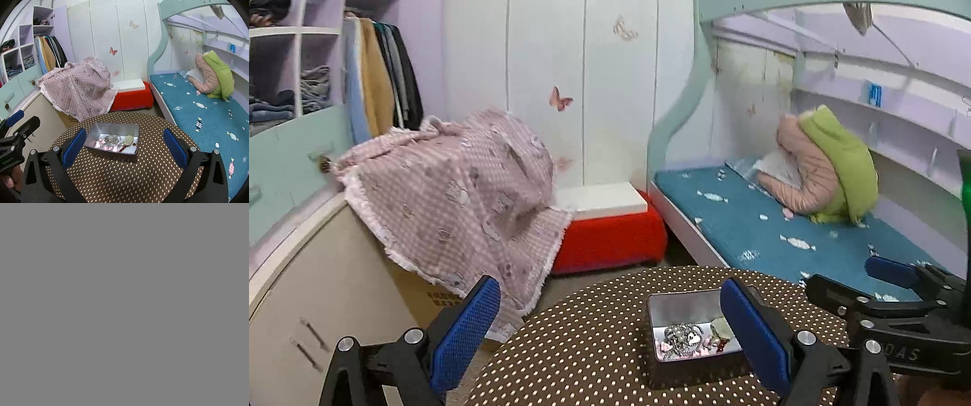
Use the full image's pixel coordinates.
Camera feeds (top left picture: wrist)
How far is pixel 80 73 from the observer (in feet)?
2.70

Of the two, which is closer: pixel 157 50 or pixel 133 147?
pixel 133 147

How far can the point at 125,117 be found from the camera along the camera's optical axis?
39.1 cm

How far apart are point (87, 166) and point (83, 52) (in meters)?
1.46

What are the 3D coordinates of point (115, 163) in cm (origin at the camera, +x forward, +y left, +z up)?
(23.4, 2.4, -17.6)

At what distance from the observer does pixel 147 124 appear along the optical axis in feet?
1.13

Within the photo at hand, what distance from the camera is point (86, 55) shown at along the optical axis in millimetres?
1259

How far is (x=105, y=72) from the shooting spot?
1145 mm

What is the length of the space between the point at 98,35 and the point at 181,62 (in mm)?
1401

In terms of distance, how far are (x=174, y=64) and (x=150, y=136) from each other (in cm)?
149.5

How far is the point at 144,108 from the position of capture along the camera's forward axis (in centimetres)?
146.9

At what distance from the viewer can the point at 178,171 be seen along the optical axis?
0.18 metres

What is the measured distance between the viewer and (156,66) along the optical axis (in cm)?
138.5

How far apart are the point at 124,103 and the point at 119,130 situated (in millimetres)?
1048

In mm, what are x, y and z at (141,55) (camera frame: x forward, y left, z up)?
(1311, -250, 684)

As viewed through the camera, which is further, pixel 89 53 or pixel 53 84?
pixel 89 53

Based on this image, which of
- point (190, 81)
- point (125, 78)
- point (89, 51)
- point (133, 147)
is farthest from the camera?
point (125, 78)
